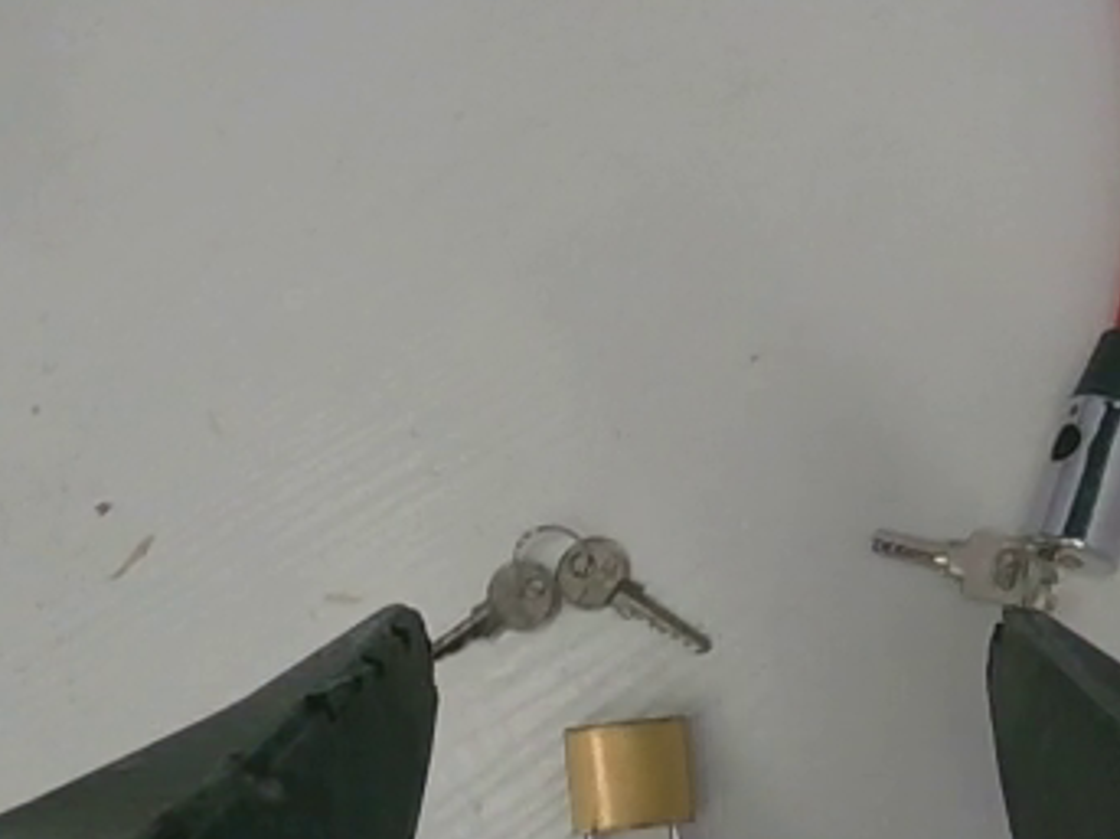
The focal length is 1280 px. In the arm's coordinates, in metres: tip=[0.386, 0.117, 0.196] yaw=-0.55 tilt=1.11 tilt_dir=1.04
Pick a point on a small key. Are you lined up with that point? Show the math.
Small key: pixel (595, 576)
Where the gripper would land if it went straight down: (736, 715)
Gap right in the image ≈ -0.037 m
Gap up in the image ≈ 0.035 m
Image right, in the arm's axes = (cos(yaw), sin(yaw)) = (cos(-0.55), sin(-0.55)) = (0.853, -0.523)
Image up, in the arm's axes = (-sin(yaw), cos(yaw)) = (0.523, 0.853)
Move = gap right × image right + gap up × image up = -0.037 × (0.853, -0.523) + 0.035 × (0.523, 0.853) = (-0.013, 0.049) m
Goal = tip + move = (0.386, 0.117) + (-0.013, 0.049) = (0.373, 0.166) m
Distance to move = √((-0.013)² + 0.049²) = 0.051 m
Lined up (within 0.02 m)? 0.051 ≥ 0.02, so no
